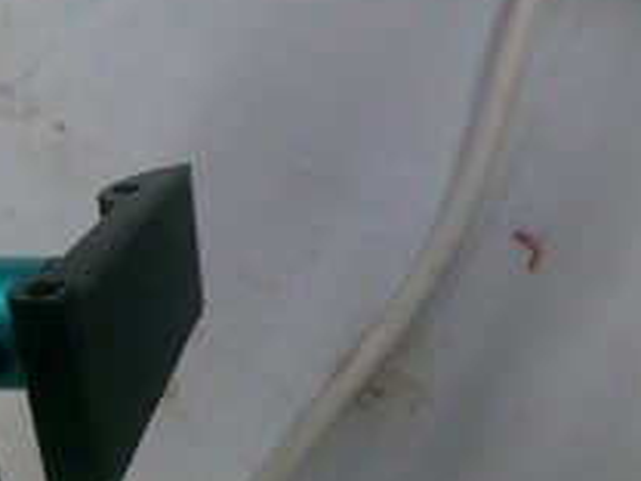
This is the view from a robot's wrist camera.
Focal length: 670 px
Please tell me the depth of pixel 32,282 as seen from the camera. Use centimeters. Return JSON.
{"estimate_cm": 7.8}
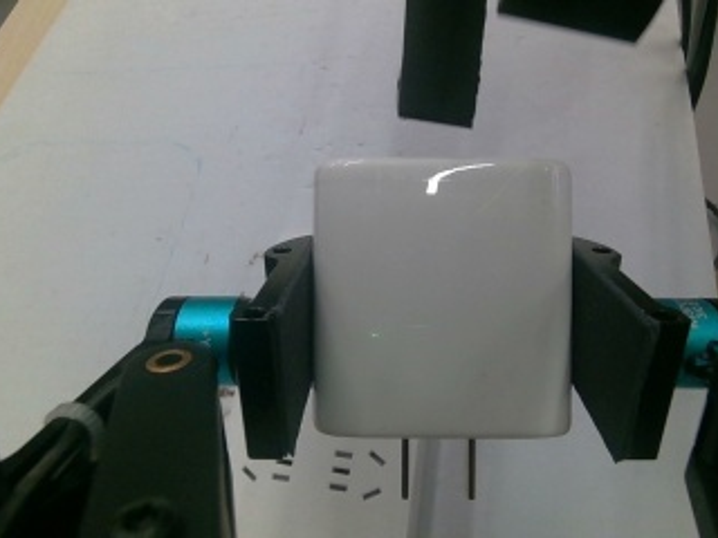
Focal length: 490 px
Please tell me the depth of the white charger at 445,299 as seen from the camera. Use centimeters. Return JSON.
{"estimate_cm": 7.7}
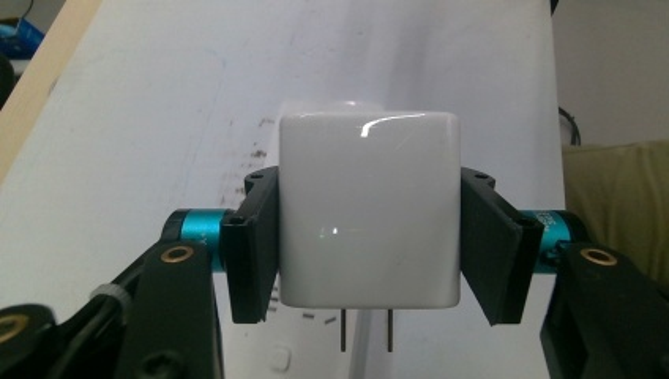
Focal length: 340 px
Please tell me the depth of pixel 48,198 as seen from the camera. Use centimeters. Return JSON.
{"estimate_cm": 31.9}
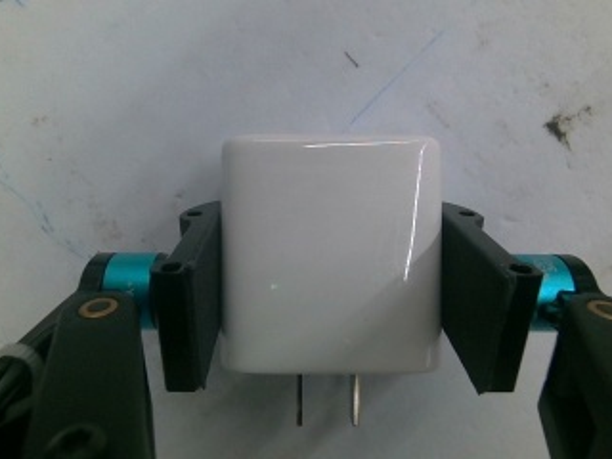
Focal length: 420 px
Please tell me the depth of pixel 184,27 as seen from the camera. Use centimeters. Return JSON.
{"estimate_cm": 11.2}
